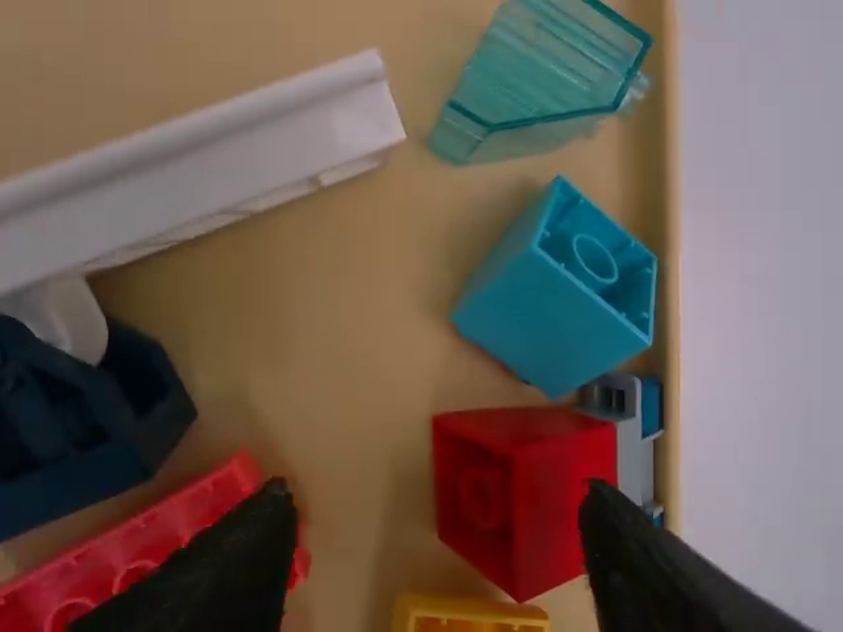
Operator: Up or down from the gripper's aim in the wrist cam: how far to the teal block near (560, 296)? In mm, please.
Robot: 32 up
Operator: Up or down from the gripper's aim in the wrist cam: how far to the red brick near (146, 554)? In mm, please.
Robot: 24 down
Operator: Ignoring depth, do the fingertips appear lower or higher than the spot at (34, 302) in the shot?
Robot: lower
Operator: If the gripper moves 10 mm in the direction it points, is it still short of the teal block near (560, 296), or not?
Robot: yes
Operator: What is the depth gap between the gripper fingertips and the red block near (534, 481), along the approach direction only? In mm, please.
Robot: 9
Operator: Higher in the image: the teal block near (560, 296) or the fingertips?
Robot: the teal block near (560, 296)
